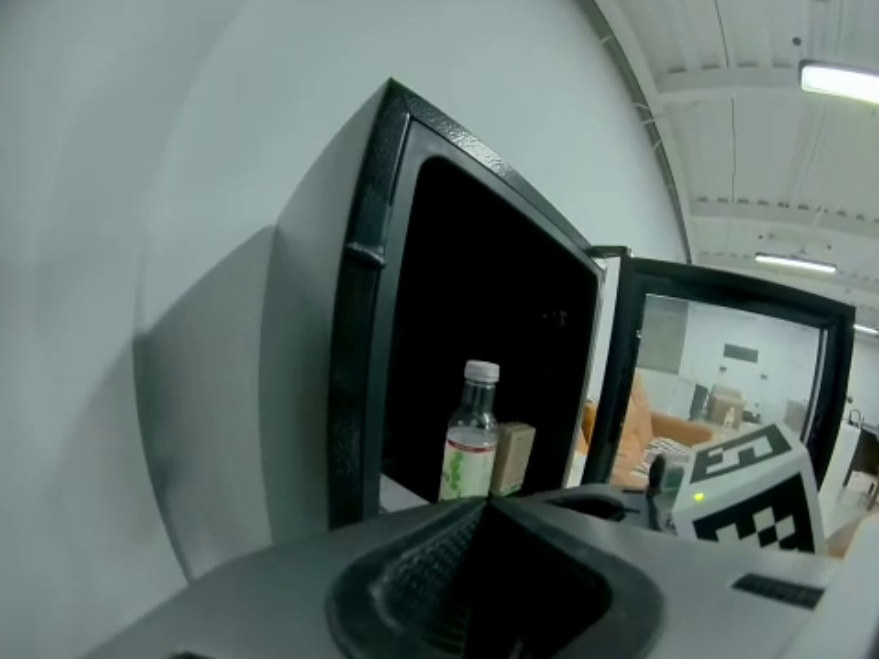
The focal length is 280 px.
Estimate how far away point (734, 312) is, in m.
0.312
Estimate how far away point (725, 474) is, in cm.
10.2
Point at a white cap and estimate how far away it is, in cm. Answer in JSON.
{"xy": [481, 371], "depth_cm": 31.9}
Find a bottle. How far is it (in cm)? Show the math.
Location: (468, 454)
Edge pixels: (448, 429), (496, 435)
Apparent size = √((496 − 448)² + (435 − 429)²) = 48 px
True size ≈ 5.7 cm
Distance from the camera = focal length × true size / apparent size = 280 × 5.7 / 48 = 33.2 cm
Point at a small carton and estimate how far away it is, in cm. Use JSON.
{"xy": [518, 437], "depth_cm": 38.6}
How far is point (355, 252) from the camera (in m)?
0.128
